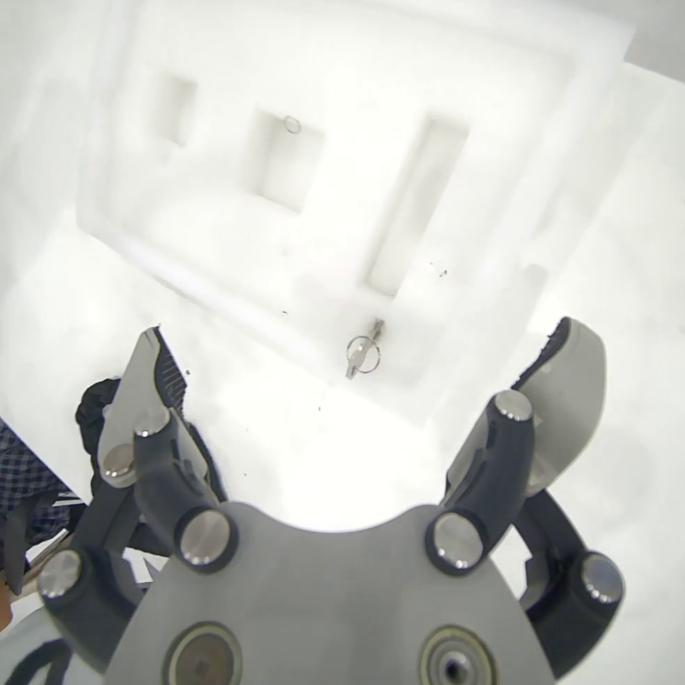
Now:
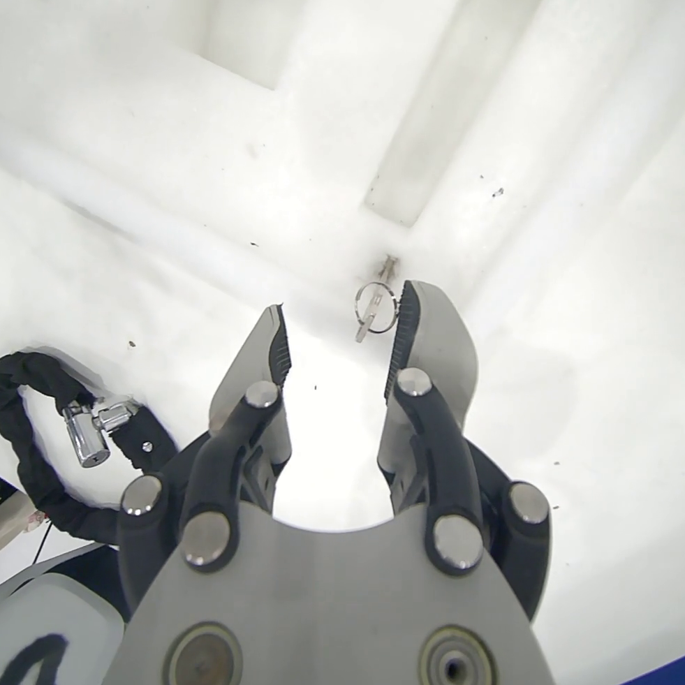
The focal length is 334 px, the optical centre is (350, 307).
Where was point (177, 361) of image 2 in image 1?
[219, 387]
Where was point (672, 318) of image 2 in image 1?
[611, 345]
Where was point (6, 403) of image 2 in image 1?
[93, 420]
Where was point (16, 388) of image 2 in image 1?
[102, 409]
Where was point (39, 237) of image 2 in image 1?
[135, 293]
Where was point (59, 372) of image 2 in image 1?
hidden
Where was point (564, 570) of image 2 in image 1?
hidden
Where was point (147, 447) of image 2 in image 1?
hidden
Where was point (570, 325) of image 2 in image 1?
[519, 354]
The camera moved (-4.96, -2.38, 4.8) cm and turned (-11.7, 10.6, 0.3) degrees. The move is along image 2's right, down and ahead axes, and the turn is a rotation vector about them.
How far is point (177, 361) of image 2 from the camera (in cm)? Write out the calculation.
In image 1: (219, 387)
Lens distortion: small
Without the rotation = (219, 387) rotated by (11.7, -10.6, -0.3) degrees = (147, 322)
Shift in y = 322 - 361 = -39 px
Pixels from centre = 322 - 307 = 15 px
Depth = (focal length * move down - pixels from centre * move ahead) / shift = (334 * (-2.38) - 15 * 4.8) / (-39) = (-794.92 - 72) / (-39) = -866.92 / (-39) = 22.2 cm
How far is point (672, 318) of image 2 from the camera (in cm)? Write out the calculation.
In image 1: (611, 345)
Lens distortion: too large to triangulate
Depth: about 15.5 cm
